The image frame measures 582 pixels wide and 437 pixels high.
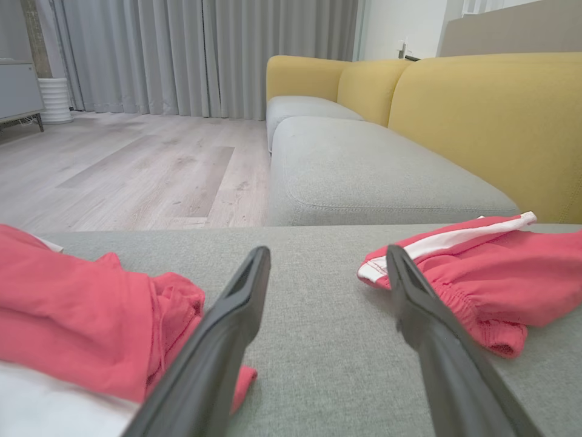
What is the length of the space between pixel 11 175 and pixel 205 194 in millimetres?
994

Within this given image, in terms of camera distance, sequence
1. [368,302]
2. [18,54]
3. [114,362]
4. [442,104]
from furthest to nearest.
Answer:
[18,54] > [442,104] > [368,302] > [114,362]

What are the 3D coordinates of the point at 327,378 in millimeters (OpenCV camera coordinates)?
(23, 103, 183)

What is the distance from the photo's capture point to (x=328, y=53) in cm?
323.4

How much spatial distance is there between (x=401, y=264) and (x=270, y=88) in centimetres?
283.5

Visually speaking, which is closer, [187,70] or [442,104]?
[442,104]

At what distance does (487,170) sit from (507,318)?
0.763 m

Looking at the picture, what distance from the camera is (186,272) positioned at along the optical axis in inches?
11.36

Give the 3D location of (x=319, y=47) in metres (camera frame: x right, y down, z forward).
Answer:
(0.306, -1.835, 3.211)

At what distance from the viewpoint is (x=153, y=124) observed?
2861mm

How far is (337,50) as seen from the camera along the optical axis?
10.620 feet

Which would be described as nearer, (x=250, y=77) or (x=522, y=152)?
(x=522, y=152)

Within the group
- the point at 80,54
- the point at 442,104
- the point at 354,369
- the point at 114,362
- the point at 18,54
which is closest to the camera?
the point at 114,362

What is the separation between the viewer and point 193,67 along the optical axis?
3220 mm

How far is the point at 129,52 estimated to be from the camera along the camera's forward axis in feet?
10.265

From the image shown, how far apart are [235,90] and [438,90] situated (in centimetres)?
268.1

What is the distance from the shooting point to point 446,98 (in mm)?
1028

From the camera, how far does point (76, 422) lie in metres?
0.145

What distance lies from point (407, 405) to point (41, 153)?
94.59 inches

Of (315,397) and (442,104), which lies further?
(442,104)

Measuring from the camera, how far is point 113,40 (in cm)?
307.9

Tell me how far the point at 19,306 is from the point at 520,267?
1.140ft

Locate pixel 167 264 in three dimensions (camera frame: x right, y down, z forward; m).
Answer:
(-0.121, 0.046, 0.305)
